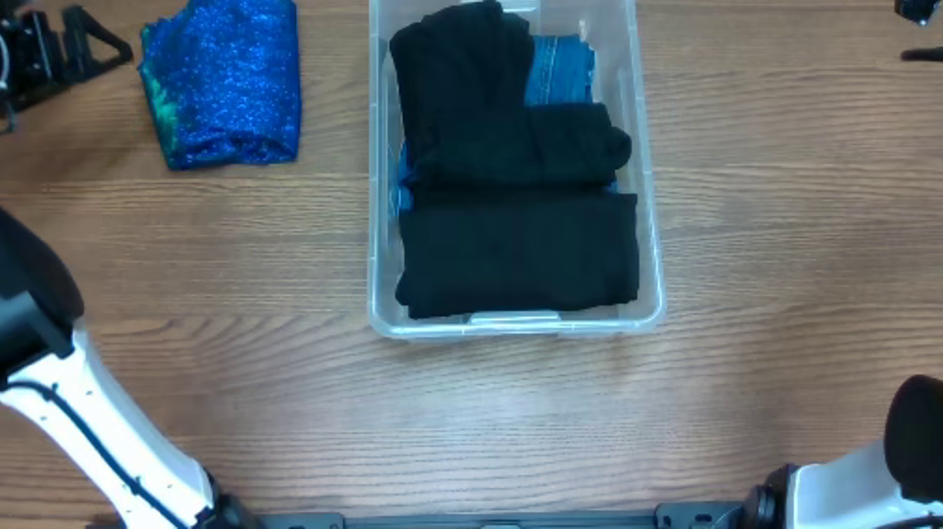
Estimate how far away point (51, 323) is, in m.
0.55
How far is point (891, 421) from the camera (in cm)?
50.8
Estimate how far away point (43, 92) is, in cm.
76.5
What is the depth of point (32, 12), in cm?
74.3
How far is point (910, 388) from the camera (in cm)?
49.5
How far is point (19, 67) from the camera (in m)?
0.74
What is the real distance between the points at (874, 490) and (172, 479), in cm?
49.8
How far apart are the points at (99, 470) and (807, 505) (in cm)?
52.9
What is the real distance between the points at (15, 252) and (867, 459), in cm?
56.9
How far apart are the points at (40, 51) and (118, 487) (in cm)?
37.8
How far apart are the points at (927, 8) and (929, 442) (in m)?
0.25
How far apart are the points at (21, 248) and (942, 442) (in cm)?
53.9
